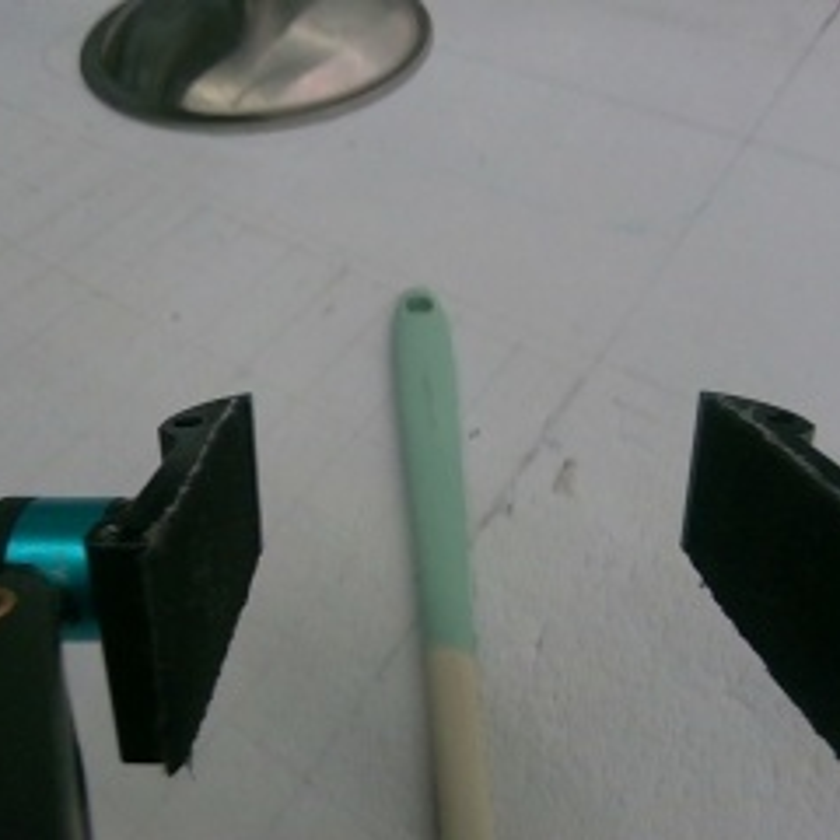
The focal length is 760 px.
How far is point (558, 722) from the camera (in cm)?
14.9
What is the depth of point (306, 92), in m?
0.282
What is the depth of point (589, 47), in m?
0.312
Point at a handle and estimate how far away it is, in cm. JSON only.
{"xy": [432, 435], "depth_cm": 19.0}
